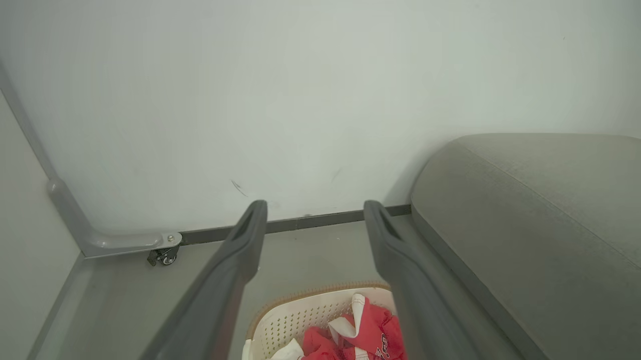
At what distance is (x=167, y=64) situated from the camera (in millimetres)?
422

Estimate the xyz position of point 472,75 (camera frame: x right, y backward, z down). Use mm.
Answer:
(381, -607, -246)

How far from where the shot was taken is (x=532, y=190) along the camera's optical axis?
0.457 m

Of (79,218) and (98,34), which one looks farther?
(79,218)

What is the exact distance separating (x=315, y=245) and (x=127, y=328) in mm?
450

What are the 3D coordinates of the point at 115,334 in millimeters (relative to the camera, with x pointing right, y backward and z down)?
(-400, -460, 316)

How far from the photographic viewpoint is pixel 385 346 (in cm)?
41.2

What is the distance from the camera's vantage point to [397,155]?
0.698m

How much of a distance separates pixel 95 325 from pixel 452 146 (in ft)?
2.901

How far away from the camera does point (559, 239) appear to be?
15.84 inches

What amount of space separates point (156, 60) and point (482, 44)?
2.257 ft

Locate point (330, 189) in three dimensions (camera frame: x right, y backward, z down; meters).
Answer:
(0.029, -0.700, 0.044)

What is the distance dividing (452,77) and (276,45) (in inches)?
16.88

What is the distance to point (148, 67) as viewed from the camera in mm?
416

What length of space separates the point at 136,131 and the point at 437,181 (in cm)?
69.3

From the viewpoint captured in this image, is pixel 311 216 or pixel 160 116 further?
pixel 311 216

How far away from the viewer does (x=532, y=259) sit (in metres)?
0.435

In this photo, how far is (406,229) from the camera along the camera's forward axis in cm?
78.4

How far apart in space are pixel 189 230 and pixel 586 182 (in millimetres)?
877

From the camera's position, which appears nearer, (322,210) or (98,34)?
(98,34)

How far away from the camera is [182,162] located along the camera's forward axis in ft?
1.737

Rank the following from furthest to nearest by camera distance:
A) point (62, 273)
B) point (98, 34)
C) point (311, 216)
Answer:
point (311, 216) → point (62, 273) → point (98, 34)

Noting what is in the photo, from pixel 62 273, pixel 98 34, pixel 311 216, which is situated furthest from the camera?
pixel 311 216
